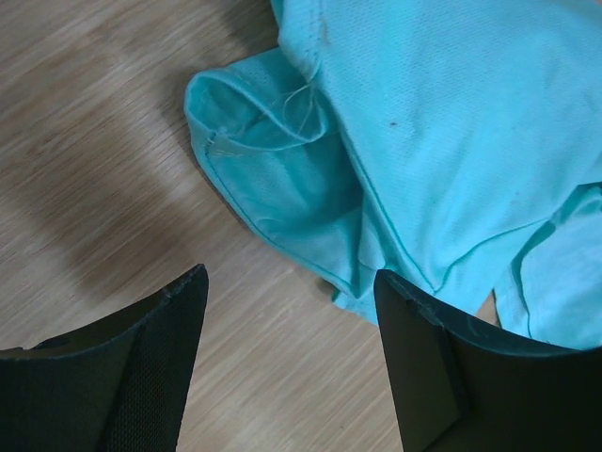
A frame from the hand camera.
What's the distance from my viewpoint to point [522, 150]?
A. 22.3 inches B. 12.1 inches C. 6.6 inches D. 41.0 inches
C
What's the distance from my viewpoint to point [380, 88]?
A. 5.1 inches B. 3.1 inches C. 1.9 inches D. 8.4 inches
A
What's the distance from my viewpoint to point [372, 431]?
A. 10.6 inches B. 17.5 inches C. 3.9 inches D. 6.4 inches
A
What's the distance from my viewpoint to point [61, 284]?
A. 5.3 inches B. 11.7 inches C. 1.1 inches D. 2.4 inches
A
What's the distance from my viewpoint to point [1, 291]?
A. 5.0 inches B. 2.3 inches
A
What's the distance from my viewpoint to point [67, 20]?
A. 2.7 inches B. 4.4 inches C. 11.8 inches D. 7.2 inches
B
